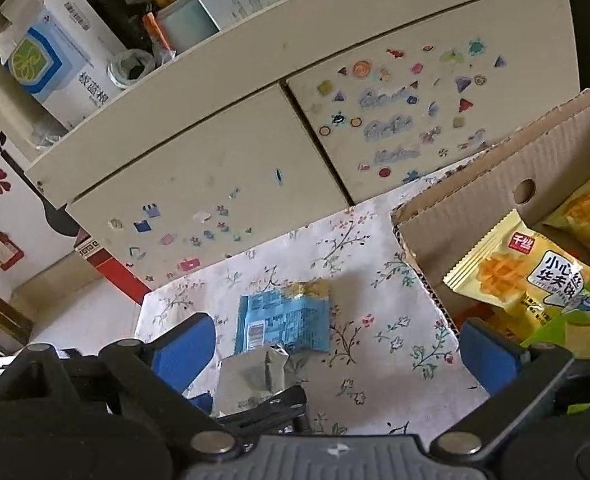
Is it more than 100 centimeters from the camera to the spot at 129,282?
no
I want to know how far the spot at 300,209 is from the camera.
Approximately 41.2 centimeters.
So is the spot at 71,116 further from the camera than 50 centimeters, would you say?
no
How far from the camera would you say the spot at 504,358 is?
Depth: 9.4 centimeters.
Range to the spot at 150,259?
Roughly 45.4 centimeters.
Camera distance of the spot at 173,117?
It's roughly 33.7 centimeters from the lens.
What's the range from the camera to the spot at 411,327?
It's roughly 28.7 centimeters from the lens.
